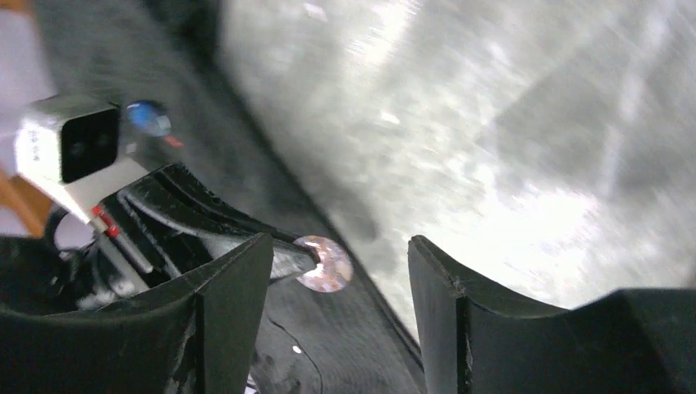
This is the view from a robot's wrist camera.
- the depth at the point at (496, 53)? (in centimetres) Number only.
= 13.5
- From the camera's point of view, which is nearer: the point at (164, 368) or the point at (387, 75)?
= point at (164, 368)
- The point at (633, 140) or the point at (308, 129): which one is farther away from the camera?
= point at (308, 129)
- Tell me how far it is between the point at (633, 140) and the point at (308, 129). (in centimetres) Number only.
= 17.2
